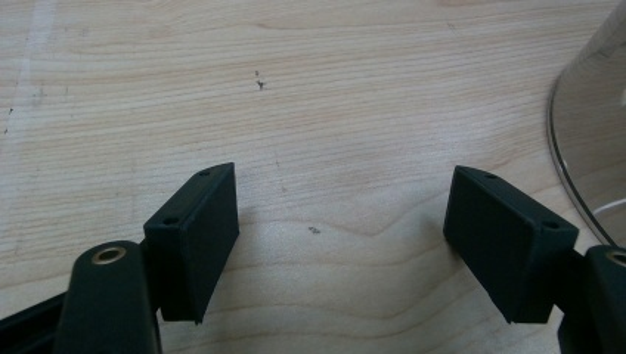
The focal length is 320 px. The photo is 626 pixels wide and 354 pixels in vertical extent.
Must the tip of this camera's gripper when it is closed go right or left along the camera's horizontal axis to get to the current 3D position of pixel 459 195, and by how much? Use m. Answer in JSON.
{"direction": "right", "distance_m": 0.029}

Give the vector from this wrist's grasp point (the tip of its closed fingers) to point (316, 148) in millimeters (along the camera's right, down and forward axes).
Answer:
(-8, -18, 7)

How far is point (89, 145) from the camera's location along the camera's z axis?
121 mm

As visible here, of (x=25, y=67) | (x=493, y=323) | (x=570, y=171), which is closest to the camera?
(x=493, y=323)

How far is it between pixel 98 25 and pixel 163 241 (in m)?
0.144

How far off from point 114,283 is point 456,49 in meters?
0.155

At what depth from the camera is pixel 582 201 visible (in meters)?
0.110

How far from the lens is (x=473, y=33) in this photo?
15.0cm

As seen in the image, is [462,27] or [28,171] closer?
[28,171]

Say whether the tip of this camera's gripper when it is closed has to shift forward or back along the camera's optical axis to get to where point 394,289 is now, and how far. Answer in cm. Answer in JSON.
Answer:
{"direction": "back", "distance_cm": 1.7}

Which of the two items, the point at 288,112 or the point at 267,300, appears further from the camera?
the point at 288,112

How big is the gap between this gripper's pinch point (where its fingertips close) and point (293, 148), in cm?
2.6

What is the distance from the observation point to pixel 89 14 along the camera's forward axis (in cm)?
15.7

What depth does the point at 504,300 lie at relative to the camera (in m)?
0.071

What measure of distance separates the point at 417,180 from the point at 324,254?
0.043 meters

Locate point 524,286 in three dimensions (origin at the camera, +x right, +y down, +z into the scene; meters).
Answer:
(0.044, 0.023, 0.066)

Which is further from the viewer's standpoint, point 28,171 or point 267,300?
point 28,171

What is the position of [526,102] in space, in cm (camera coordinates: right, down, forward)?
(8.8, -3.1, 13.1)

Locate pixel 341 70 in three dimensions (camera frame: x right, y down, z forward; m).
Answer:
(0.012, -0.047, 0.139)

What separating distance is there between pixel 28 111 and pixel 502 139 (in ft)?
0.617

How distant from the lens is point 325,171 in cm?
11.5

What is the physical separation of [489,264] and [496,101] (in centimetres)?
8.4

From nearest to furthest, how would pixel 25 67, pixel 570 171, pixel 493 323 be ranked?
pixel 493 323, pixel 570 171, pixel 25 67

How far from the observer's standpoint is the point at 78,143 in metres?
0.121

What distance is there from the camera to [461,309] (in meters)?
0.094

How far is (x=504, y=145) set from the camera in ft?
0.396

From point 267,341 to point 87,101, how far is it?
119mm
